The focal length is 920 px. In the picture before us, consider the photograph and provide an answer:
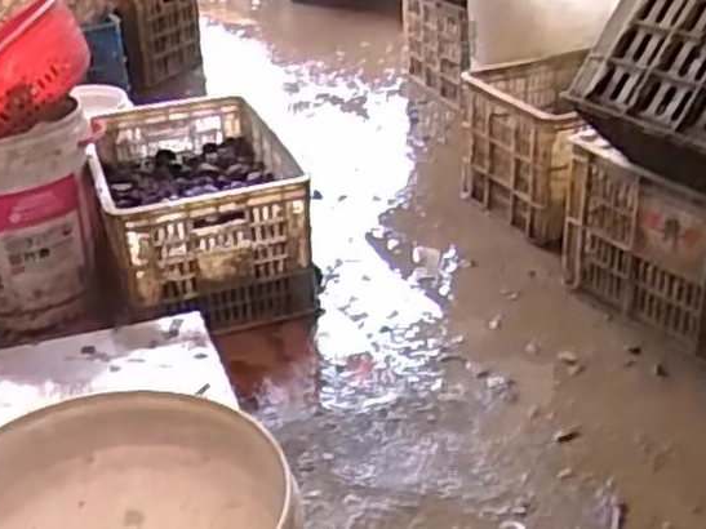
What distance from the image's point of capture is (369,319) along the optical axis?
1677 millimetres

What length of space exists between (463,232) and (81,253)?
2.835 ft

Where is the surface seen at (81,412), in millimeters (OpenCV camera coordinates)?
(-253, 138, 860)

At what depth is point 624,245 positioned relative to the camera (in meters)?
1.634

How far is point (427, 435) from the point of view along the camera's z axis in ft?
4.618

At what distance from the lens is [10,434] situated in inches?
32.36

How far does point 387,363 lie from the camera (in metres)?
1.558

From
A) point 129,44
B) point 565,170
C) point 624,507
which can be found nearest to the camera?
point 624,507

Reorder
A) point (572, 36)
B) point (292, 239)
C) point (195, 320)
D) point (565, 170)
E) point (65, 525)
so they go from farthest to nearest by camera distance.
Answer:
point (572, 36), point (565, 170), point (292, 239), point (195, 320), point (65, 525)

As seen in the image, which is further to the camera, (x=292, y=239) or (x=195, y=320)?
(x=292, y=239)

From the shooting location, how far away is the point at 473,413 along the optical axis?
144.8 cm

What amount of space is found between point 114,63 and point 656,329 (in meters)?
1.668

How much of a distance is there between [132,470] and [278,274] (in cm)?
77.7

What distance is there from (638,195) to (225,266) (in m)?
0.731

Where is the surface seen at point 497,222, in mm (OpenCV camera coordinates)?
(328, -95, 2073)

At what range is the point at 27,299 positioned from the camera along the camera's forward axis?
65.33 inches

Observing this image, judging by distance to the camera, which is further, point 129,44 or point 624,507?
point 129,44

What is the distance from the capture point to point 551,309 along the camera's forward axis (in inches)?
69.25

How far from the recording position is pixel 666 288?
1587 millimetres

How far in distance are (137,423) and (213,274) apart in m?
0.767

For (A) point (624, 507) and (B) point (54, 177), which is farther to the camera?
(B) point (54, 177)

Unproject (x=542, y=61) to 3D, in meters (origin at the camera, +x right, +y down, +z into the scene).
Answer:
(0.432, -0.463, 2.076)

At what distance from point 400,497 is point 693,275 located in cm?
63.9
